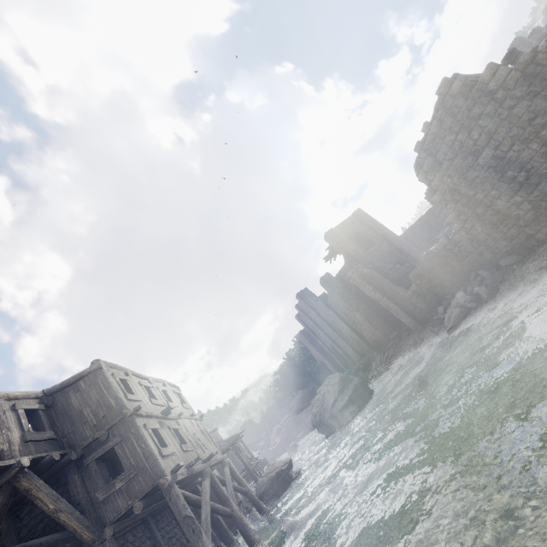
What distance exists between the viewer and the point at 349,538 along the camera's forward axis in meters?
7.74

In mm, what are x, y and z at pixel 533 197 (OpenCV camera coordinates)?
(10765, -3164, 11312)

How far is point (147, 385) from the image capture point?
14609 mm

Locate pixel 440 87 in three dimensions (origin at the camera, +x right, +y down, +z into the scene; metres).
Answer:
(7.06, -7.85, 11.55)

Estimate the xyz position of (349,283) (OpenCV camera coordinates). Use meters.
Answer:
(8.23, 1.06, 29.44)

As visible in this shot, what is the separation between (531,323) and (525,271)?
421 centimetres

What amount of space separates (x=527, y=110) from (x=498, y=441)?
36.9 ft

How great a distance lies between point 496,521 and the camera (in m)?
4.51

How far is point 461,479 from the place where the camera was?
6.06 m

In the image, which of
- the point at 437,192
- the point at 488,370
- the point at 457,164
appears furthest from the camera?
the point at 437,192

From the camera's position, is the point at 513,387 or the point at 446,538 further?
the point at 513,387

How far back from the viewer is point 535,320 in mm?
8836

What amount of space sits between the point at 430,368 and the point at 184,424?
44.7ft

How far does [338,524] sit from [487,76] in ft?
55.3

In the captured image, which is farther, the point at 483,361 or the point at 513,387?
the point at 483,361

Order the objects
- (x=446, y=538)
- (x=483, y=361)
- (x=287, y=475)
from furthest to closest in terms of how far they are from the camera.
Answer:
(x=287, y=475) → (x=483, y=361) → (x=446, y=538)

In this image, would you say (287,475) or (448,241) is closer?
(448,241)

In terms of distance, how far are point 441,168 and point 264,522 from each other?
21.5 m

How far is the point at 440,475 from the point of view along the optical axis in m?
6.81

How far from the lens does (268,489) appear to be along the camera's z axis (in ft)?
64.5

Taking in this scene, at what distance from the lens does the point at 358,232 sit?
32.8 metres

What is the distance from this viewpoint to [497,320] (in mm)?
11156

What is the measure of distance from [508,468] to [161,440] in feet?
37.9
